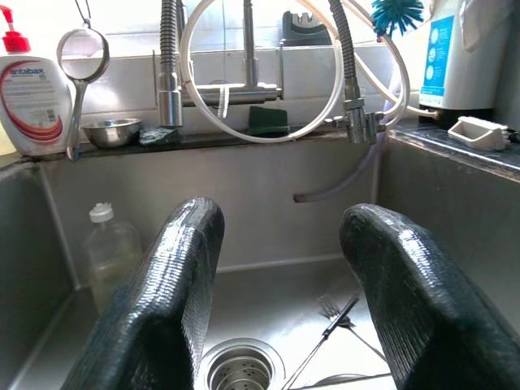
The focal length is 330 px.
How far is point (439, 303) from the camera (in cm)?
5.7
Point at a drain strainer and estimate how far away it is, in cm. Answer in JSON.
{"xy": [239, 363], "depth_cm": 39.4}
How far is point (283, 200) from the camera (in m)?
0.526
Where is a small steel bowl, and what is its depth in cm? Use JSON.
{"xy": [107, 134], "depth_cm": 46.1}
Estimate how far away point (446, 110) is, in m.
0.461
